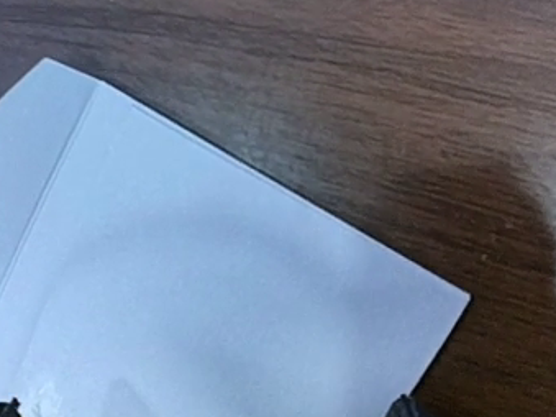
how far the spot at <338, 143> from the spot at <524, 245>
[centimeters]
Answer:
That's roughly 4.4 centimeters.
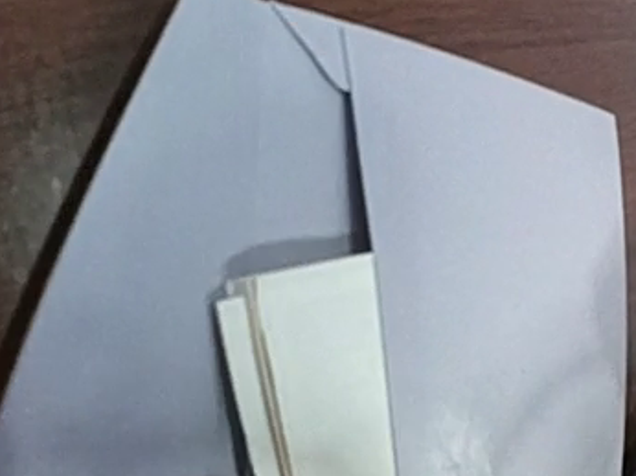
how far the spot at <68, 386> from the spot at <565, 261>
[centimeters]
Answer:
That's roughly 11.5 centimeters.
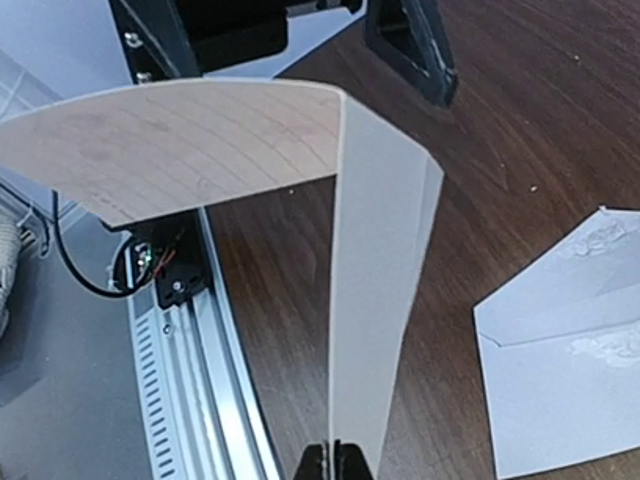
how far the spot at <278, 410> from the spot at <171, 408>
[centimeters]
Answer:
That's roughly 11.8 centimeters.
